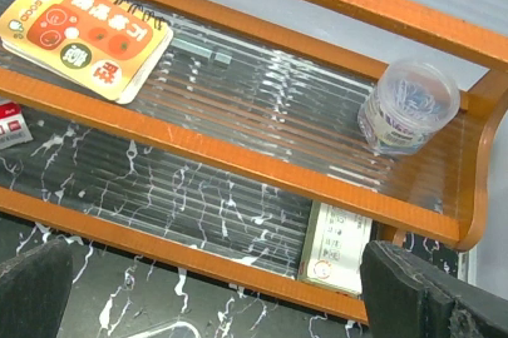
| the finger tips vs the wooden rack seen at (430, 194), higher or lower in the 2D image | lower |
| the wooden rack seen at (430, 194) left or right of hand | right |
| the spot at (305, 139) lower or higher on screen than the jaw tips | higher |
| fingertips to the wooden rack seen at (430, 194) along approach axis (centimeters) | 16.3 |
